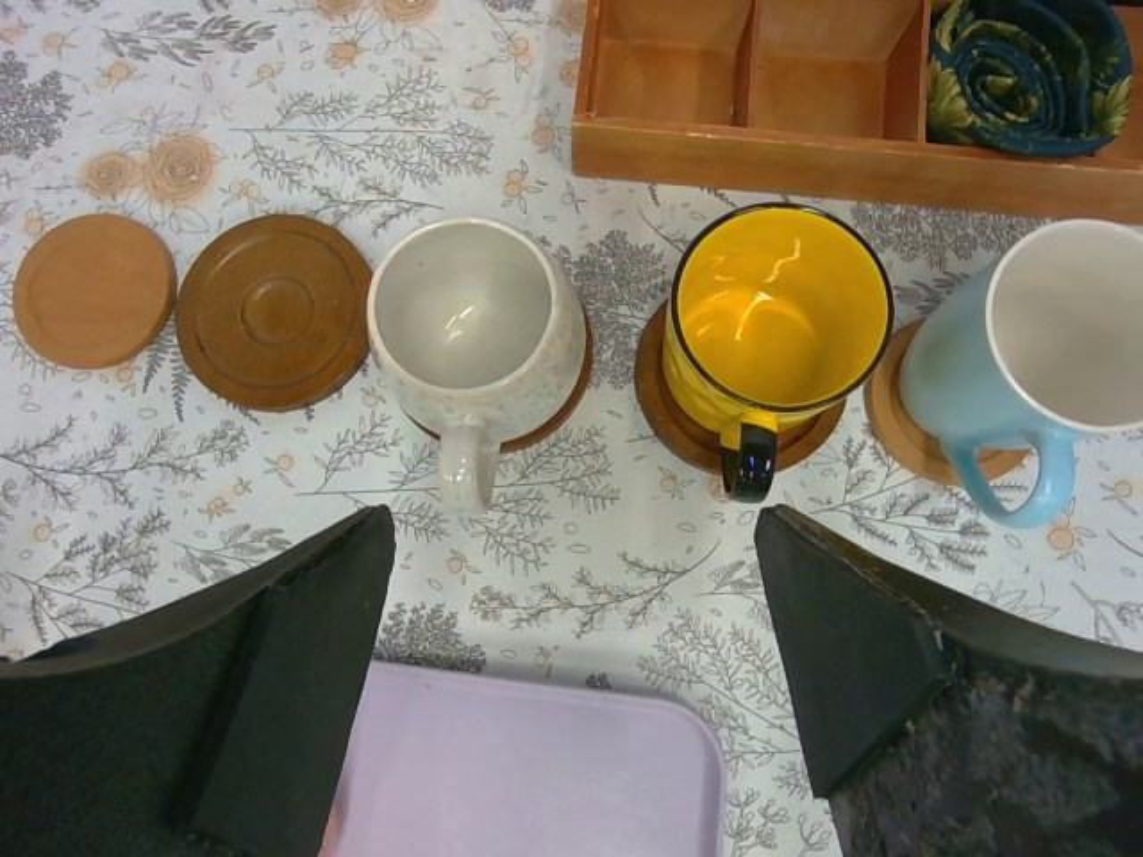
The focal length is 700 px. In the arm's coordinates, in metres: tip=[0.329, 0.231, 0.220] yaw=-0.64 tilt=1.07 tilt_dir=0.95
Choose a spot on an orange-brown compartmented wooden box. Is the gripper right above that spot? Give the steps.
Orange-brown compartmented wooden box: at (779, 97)
Going straight down, the gripper lands at: (598, 552)
Gap right in the picture ≈ 0.105 m
Gap up in the picture ≈ 0.253 m
Picture right, in the arm's axes = (cos(yaw), sin(yaw)) = (cos(-0.64), sin(-0.64)) = (0.802, -0.597)
Picture up, in the arm's axes = (-sin(yaw), cos(yaw)) = (0.597, 0.802)
Move = gap right × picture right + gap up × picture up = 0.105 × (0.802, -0.597) + 0.253 × (0.597, 0.802) = (0.235, 0.140) m
Target = tip + move = (0.329, 0.231) + (0.235, 0.140) = (0.564, 0.371) m
Length of the move = √(0.235² + 0.140²) = 0.274 m
Lined up (within 0.02 m)? 0.274 ≥ 0.02, so no
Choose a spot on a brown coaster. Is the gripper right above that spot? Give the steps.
Brown coaster: at (906, 441)
Going straight down, the gripper lands at: (598, 552)
Gap right in the picture ≈ 0.157 m
Gap up in the picture ≈ 0.053 m
Picture right, in the arm's axes = (cos(yaw), sin(yaw)) = (cos(-0.64), sin(-0.64)) = (0.802, -0.597)
Picture up, in the arm's axes = (-sin(yaw), cos(yaw)) = (0.597, 0.802)
Move = gap right × picture right + gap up × picture up = 0.157 × (0.802, -0.597) + 0.053 × (0.597, 0.802) = (0.158, -0.051) m
Target = tip + move = (0.329, 0.231) + (0.158, -0.051) = (0.487, 0.180) m
Length of the move = √(0.158² + (-0.051)²) = 0.166 m
Lined up (within 0.02 m)? 0.166 ≥ 0.02, so no
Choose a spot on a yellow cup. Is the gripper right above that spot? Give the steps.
Yellow cup: at (779, 325)
Going straight down, the gripper lands at: (598, 552)
Gap right in the picture ≈ 0.095 m
Gap up in the picture ≈ 0.114 m
Picture right, in the arm's axes = (cos(yaw), sin(yaw)) = (cos(-0.64), sin(-0.64)) = (0.802, -0.597)
Picture up, in the arm's axes = (-sin(yaw), cos(yaw)) = (0.597, 0.802)
Move = gap right × picture right + gap up × picture up = 0.095 × (0.802, -0.597) + 0.114 × (0.597, 0.802) = (0.144, 0.035) m
Target = tip + move = (0.329, 0.231) + (0.144, 0.035) = (0.473, 0.266) m
Length of the move = √(0.144² + 0.035²) = 0.148 m
Lined up (within 0.02 m)? 0.148 ≥ 0.02, so no
